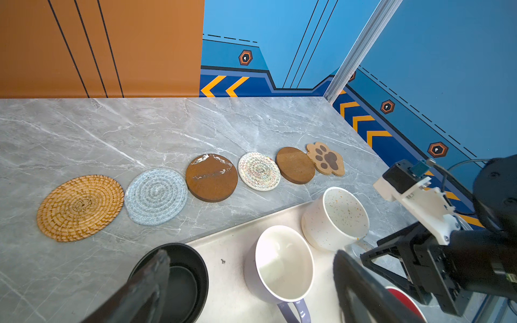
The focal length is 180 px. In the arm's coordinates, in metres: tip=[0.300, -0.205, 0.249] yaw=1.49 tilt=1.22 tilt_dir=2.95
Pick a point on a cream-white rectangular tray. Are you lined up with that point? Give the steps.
Cream-white rectangular tray: at (232, 304)
Where the gripper would land if lowered straight down: (203, 310)
Gap right in the image ≈ 0.043 m
Gap up in the image ≈ 0.006 m
Image right, in the arm's axes = (cos(yaw), sin(yaw)) = (cos(1.49), sin(1.49)) = (0.081, 0.997)
Image up, in the arm's axes = (-sin(yaw), cos(yaw)) = (-0.997, 0.081)
Move = gap right * image right + gap up * image up = 0.043 * (0.081, 0.997) + 0.006 * (-0.997, 0.081) = (-0.002, 0.043) m
Target = tip + move = (0.300, -0.205) + (-0.002, 0.043) = (0.298, -0.162) m
Distance to move = sqrt((-0.002)^2 + 0.043^2) = 0.043 m
Lined up (within 0.02 m)? 0.043 >= 0.02, so no
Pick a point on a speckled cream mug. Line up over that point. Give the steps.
Speckled cream mug: at (336, 231)
Where the gripper would land if lowered straight down: (203, 310)
Gap right in the image ≈ 0.188 m
Gap up in the image ≈ 0.087 m
Image right, in the arm's axes = (cos(yaw), sin(yaw)) = (cos(1.49), sin(1.49)) = (0.081, 0.997)
Image up, in the arm's axes = (-sin(yaw), cos(yaw)) = (-0.997, 0.081)
Move = gap right * image right + gap up * image up = 0.188 * (0.081, 0.997) + 0.087 * (-0.997, 0.081) = (-0.072, 0.194) m
Target = tip + move = (0.300, -0.205) + (-0.072, 0.194) = (0.228, -0.011) m
Distance to move = sqrt((-0.072)^2 + 0.194^2) = 0.207 m
Lined up before the move (within 0.02 m)? 0.207 >= 0.02, so no
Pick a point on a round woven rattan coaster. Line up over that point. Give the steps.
Round woven rattan coaster: at (81, 206)
Where the gripper would land if lowered straight down: (203, 310)
Gap right in the image ≈ -0.212 m
Gap up in the image ≈ 0.120 m
Image right, in the arm's axes = (cos(yaw), sin(yaw)) = (cos(1.49), sin(1.49)) = (0.081, 0.997)
Image up, in the arm's axes = (-sin(yaw), cos(yaw)) = (-0.997, 0.081)
Move = gap right * image right + gap up * image up = -0.212 * (0.081, 0.997) + 0.120 * (-0.997, 0.081) = (-0.137, -0.202) m
Target = tip + move = (0.300, -0.205) + (-0.137, -0.202) = (0.163, -0.407) m
Distance to move = sqrt((-0.137)^2 + (-0.202)^2) = 0.244 m
Lined up before the move (within 0.02 m)? 0.244 >= 0.02, so no
